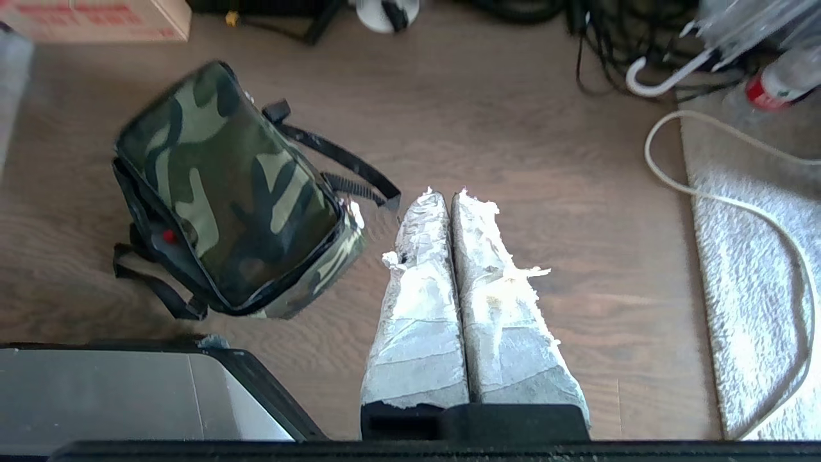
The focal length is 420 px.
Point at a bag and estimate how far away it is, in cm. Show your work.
Position in the image: (246, 225)
Endpoints: (122, 131), (329, 285)
Span in the image = sqrt((329 - 122)**2 + (285 - 131)**2) = 258 px
Physical span ~ 34.0 cm
Depth = focal length * physical span / span in the image = 420 * 34.0 / 258 = 55.3 cm
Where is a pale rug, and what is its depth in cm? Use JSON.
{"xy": [753, 283], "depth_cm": 65.2}
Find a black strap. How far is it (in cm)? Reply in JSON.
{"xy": [278, 110], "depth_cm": 60.5}
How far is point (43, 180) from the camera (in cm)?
72.9
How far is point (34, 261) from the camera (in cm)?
69.7
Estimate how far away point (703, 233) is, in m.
0.664
